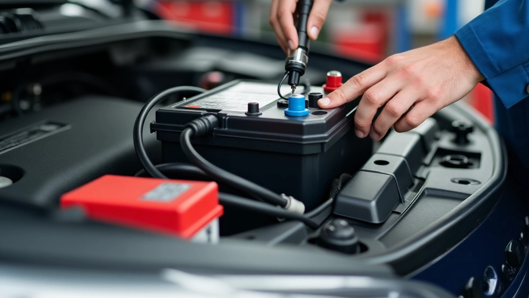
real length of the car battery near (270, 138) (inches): 9.4
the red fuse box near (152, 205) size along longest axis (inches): 5.9
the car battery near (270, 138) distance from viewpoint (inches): 32.9
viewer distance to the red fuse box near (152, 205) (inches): 28.1
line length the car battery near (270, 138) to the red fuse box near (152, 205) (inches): 6.7
